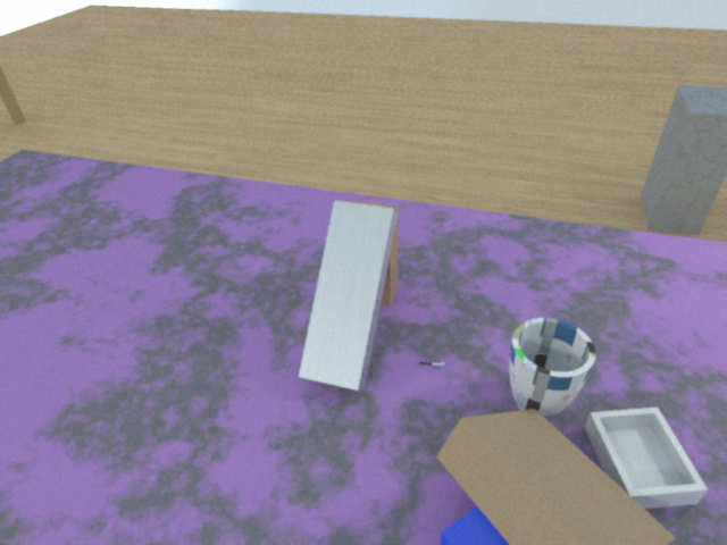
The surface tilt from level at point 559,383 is 89 deg.
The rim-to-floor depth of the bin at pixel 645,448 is 1.6cm.
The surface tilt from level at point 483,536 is 0 deg.
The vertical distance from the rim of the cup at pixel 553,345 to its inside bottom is 6.7cm.
